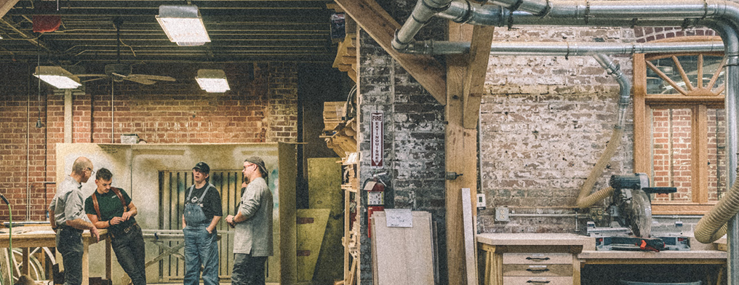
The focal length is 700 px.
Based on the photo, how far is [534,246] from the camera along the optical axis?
4.99m

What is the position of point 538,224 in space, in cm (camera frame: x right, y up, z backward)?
(132, -66, -576)

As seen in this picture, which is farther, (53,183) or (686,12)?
(53,183)

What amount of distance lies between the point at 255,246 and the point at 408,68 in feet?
8.74

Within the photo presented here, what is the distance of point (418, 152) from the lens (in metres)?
5.49

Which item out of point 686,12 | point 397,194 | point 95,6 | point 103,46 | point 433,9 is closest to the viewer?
point 433,9

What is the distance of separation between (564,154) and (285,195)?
476 cm

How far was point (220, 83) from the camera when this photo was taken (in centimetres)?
917

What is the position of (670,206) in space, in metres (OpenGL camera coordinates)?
(2.37, -0.52, -5.95)

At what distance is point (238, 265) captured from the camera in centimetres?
686

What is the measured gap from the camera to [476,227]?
5.50 m

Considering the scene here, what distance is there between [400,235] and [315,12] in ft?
11.6

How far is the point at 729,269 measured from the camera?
13.4 feet

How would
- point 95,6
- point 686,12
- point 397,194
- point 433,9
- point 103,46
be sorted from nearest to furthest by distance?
point 433,9 < point 686,12 < point 397,194 < point 95,6 < point 103,46

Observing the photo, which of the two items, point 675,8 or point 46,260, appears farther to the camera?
point 46,260

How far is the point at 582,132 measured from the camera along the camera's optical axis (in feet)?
19.2

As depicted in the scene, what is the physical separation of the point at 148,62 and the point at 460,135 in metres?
6.49

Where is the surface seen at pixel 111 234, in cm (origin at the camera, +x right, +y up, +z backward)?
(-275, -98, -715)

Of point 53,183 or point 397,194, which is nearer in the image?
point 397,194

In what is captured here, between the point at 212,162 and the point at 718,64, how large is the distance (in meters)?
6.23

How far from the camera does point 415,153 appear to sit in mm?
5490

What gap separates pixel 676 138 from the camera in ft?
23.4

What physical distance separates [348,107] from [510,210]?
2.27 metres
